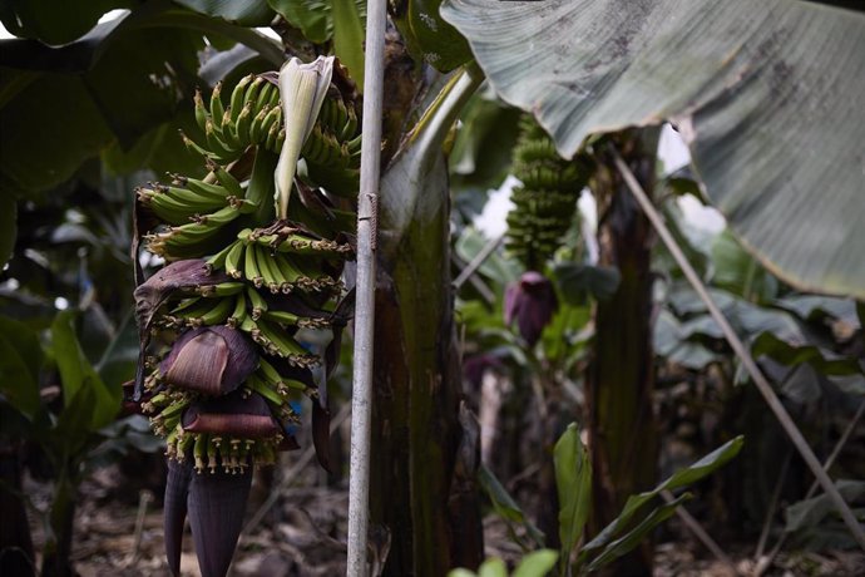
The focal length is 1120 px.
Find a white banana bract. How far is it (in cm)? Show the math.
Location: (298, 117)
Edges: (280, 217), (319, 57)
Size in the image = sqrt((319 - 280)^2 + (217 - 57)^2) = 165 px
Physical size ≈ 30.0 cm
Distance from the camera = focal length * physical size / size in the image = 1120 * 30.0 / 165 = 203.6 cm
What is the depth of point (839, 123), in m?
1.855
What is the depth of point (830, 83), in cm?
190.7
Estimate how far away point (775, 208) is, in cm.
176.4
